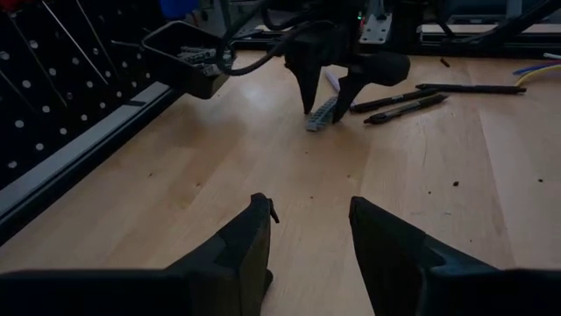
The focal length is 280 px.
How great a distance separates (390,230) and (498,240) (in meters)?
0.235

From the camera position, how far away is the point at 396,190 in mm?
298

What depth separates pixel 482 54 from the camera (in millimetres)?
500

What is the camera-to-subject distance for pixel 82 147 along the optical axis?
0.380 m

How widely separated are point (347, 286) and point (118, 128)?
0.384 m

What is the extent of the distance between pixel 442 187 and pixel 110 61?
1.494 feet

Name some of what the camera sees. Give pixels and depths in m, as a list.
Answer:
- small black bin [189, 57]: 0.401 m
- strip [320, 114]: 0.412 m

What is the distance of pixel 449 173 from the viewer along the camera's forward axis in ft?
1.008

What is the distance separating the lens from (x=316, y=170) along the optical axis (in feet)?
1.097

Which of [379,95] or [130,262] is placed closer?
[130,262]

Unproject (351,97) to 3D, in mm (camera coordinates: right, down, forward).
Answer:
(89, -81, 367)

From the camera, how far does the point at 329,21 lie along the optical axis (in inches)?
12.93

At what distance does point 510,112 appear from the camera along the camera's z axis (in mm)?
375

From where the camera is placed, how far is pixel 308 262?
24.7 cm

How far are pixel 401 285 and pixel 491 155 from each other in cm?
32.9

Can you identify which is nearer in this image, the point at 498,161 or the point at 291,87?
the point at 498,161

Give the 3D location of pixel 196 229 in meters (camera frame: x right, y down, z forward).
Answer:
(-0.087, 0.070, 0.289)

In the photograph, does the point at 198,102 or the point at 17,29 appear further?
the point at 198,102
